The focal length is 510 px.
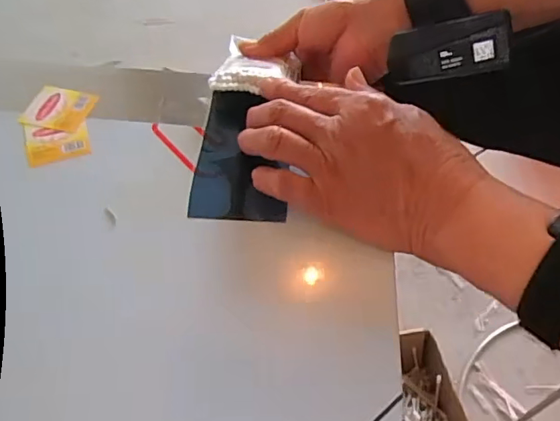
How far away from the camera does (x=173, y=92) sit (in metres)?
0.381

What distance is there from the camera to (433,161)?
27.6 centimetres

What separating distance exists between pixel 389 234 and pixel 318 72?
171 mm

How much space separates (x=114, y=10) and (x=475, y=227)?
1.172 metres

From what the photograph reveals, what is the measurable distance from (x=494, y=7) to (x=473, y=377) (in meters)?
0.549

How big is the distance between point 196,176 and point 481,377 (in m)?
0.564

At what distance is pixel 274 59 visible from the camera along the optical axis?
0.397 m

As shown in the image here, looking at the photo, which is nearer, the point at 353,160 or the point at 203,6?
the point at 353,160

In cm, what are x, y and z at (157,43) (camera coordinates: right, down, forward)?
(-28.5, -39.0, 120.1)

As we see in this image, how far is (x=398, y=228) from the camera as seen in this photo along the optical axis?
0.956 ft

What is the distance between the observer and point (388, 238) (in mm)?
295

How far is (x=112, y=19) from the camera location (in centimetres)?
119.7

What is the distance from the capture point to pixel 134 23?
3.905ft

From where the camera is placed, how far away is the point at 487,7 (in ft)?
1.045

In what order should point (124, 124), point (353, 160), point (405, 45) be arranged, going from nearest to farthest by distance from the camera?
point (353, 160) < point (405, 45) < point (124, 124)

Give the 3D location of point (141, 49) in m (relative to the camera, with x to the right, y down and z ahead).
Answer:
(-0.316, -0.367, 1.177)

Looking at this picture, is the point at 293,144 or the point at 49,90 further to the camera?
the point at 49,90

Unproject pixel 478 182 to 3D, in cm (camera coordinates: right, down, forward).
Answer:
(10.4, -1.5, 27.0)

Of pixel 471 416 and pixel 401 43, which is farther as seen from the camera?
pixel 471 416

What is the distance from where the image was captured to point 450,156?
28.0cm

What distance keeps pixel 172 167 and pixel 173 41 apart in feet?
3.170

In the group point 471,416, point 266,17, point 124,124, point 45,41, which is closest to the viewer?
point 124,124

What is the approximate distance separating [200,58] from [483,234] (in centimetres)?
108.3
